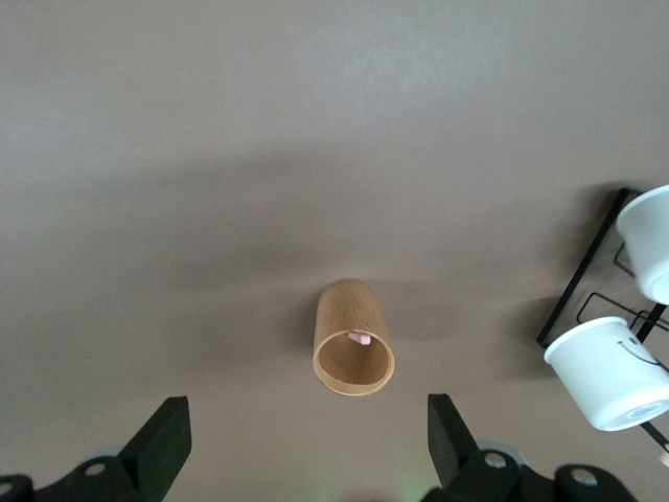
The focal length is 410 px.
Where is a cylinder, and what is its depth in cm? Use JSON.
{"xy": [351, 368], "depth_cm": 46.1}
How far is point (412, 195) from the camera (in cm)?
47.7
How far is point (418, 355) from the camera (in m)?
0.553
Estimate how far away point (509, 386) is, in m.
0.573
